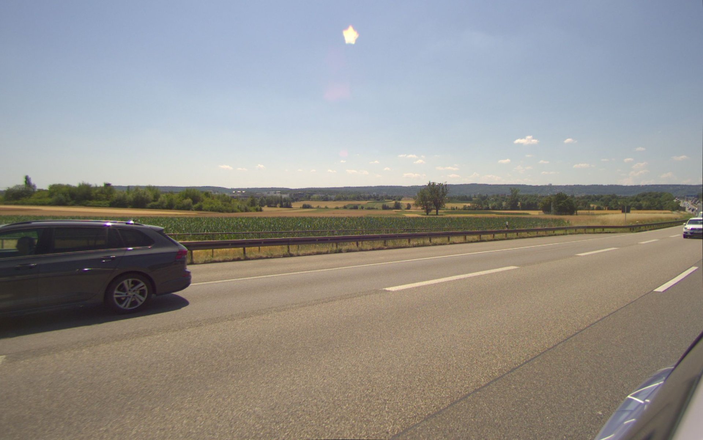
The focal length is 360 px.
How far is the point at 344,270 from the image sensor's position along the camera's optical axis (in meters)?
10.5

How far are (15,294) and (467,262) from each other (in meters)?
11.4

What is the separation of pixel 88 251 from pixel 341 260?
822cm

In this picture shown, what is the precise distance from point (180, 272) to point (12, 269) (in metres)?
2.17

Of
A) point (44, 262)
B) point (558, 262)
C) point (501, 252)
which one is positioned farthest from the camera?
point (501, 252)

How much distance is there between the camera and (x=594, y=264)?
11569mm

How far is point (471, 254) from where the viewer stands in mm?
15149

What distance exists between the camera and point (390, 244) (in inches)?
759

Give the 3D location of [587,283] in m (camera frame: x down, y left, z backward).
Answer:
(1.50, -5.56, -8.40)

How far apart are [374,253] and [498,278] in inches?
279

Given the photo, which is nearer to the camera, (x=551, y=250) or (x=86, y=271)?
(x=86, y=271)

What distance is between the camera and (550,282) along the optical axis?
8437 millimetres

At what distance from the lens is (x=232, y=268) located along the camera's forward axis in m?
10.9

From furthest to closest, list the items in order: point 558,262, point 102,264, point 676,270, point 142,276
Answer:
point 558,262
point 676,270
point 142,276
point 102,264

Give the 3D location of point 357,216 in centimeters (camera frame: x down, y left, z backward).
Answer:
(14, -143, -4650)

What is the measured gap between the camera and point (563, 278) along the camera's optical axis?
905 cm

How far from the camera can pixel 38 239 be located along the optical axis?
5270 millimetres

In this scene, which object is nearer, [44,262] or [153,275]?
[44,262]

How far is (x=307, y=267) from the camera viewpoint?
1112 centimetres

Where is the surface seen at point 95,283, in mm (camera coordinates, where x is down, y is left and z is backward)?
(997, 3826, -5536)

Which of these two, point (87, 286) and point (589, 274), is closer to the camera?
point (87, 286)

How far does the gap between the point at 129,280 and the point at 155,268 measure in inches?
16.4

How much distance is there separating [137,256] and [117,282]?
468mm
